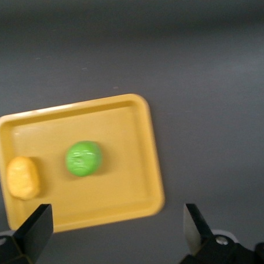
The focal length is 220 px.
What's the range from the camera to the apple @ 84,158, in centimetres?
43.4
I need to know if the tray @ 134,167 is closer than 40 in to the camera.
yes
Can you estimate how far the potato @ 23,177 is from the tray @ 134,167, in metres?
0.232
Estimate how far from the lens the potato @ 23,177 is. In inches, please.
17.7
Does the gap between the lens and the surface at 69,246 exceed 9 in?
yes
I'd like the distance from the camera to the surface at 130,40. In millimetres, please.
502
